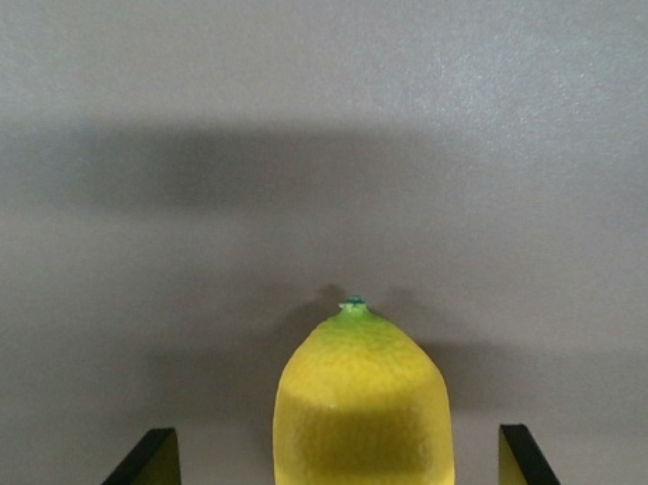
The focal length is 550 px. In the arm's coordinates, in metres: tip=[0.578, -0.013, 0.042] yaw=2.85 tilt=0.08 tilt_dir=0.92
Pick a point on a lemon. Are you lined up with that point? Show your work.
Lemon: pixel (361, 419)
Where the gripper would land: (339, 433)
Offset right in the image ≈ 0.007 m
Offset up in the image ≈ 0.006 m
Image right, in the arm's axes = (cos(yaw), sin(yaw)) = (cos(2.85), sin(2.85)) = (-0.958, 0.287)
Image up, in the arm's axes = (-sin(yaw), cos(yaw)) = (-0.287, -0.958)
Move = offset right · image right + offset up · image up = 0.007 · (-0.958, 0.287) + 0.006 · (-0.287, -0.958) = (-0.008, -0.004) m
Goal = tip + move = (0.578, -0.013) + (-0.008, -0.004) = (0.570, -0.017) m
Distance to move = √((-0.008)² + (-0.004)²) = 0.009 m
Lined up (within 0.02 m)? 0.009 < 0.02, so yes
